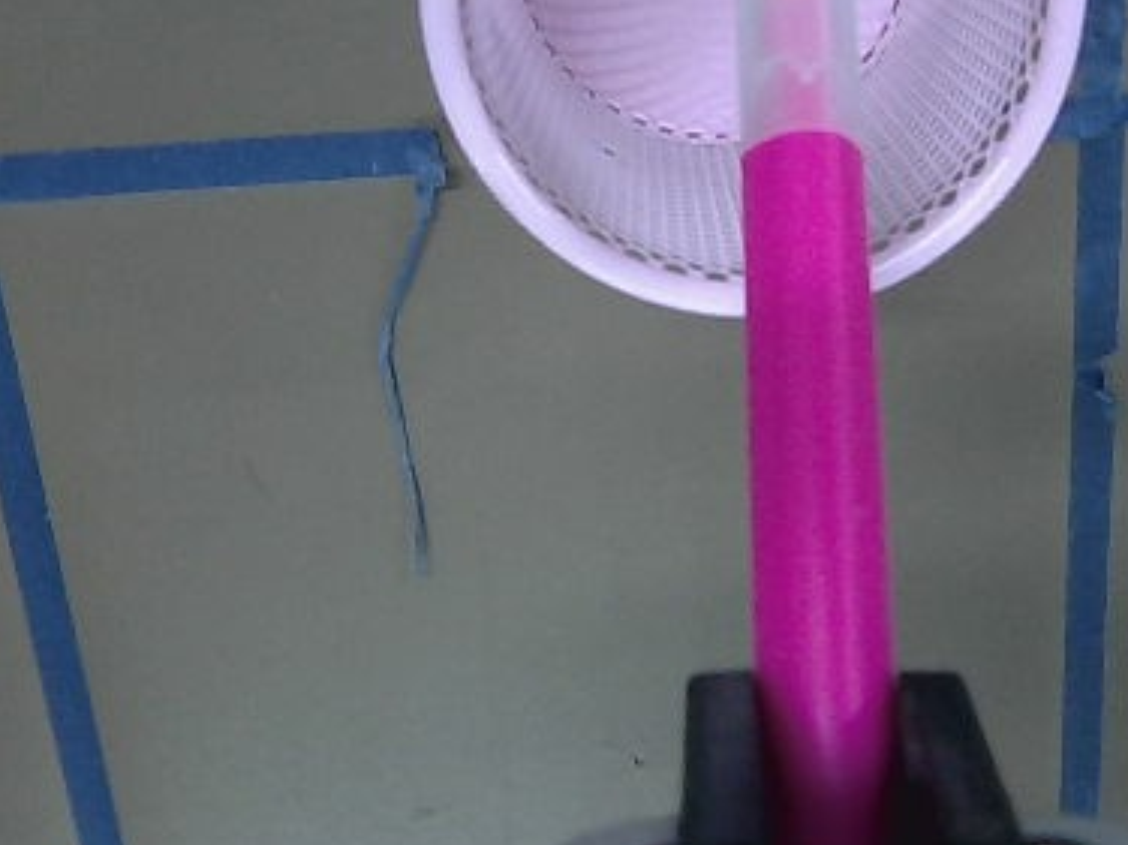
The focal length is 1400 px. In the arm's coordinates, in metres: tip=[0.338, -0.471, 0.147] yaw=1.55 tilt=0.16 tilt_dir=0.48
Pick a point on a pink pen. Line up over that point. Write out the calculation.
Pink pen: at (825, 666)
Where the gripper would land: (824, 762)
Error right in the image ≈ -0.001 m
Error up in the image ≈ 0.018 m
Image right, in the arm's axes = (cos(yaw), sin(yaw)) = (cos(1.55), sin(1.55)) = (0.021, 1.000)
Image up, in the arm's axes = (-sin(yaw), cos(yaw)) = (-1.000, 0.021)
Move = error right × image right + error up × image up = -0.001 × (0.021, 1.000) + 0.018 × (-1.000, 0.021) = (-0.018, -0.001) m
Goal = tip + move = (0.338, -0.471) + (-0.018, -0.001) = (0.320, -0.472) m
Distance to move = √((-0.018)² + (-0.001)²) = 0.018 m
Lined up already (within 0.02 m)? 0.018 < 0.02, so yes
